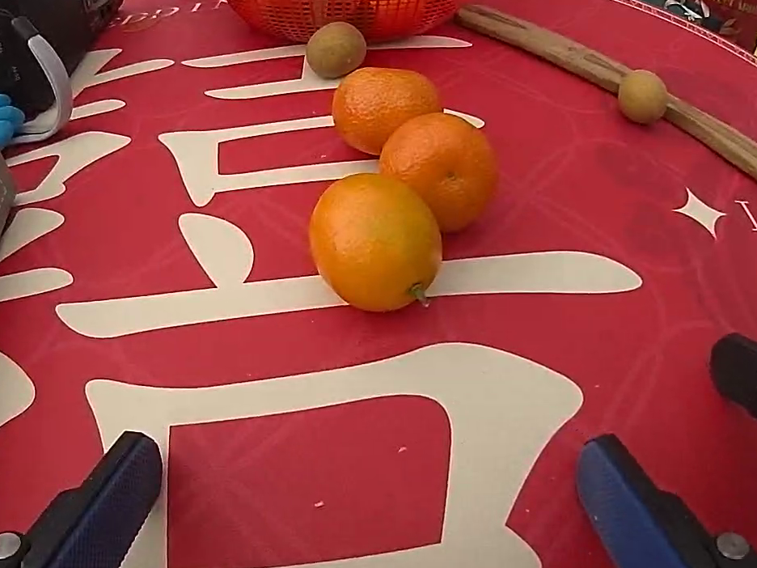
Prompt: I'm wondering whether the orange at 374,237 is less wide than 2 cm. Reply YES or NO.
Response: NO.

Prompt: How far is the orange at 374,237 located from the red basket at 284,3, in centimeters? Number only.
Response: 15.5

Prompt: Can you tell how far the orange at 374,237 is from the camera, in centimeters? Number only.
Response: 11.7

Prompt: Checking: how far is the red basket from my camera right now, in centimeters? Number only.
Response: 20.1

